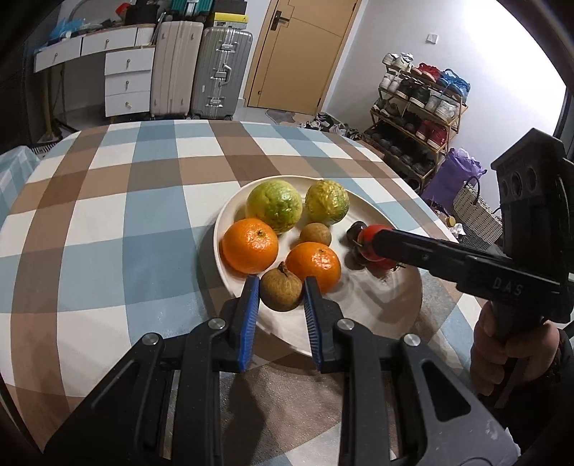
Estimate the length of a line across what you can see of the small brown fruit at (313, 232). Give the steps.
True size ≈ 3.2 cm
Endpoints: (301, 231), (331, 235)
Size in pixels = √((331 - 301)² + (235 - 231)²) = 30 px
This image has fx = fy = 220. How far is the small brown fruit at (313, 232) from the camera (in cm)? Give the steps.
Depth = focal length × true size / size in pixels = 220 × 3.2 / 30 = 23.5 cm
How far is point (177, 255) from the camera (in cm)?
19.3
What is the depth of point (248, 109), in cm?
244.8
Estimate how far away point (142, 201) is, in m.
0.23
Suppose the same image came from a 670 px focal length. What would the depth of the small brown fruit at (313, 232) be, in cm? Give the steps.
Depth = focal length × true size / size in pixels = 670 × 3.2 / 30 = 71.5 cm
